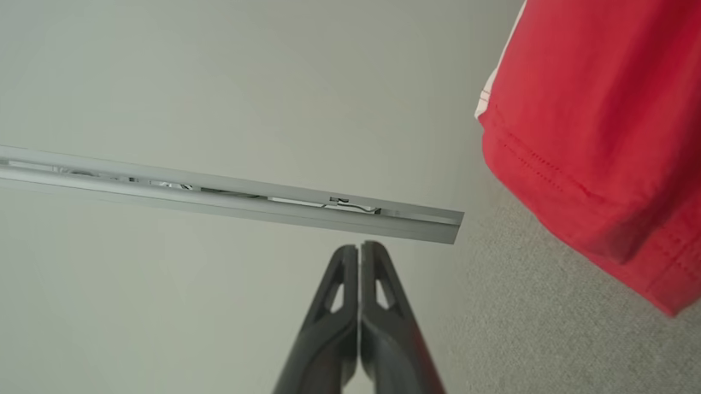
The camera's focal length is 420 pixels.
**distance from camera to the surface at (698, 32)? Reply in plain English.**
The surface at (698, 32) sits about 114 mm away.

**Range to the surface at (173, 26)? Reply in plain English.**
637 mm from the camera.

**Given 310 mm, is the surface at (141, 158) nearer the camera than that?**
No.

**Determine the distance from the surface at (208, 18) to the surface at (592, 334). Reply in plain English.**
~636 mm

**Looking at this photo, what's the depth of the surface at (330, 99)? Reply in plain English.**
It's 691 mm away.

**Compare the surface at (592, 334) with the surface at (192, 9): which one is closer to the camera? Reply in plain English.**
That would be the surface at (592, 334).

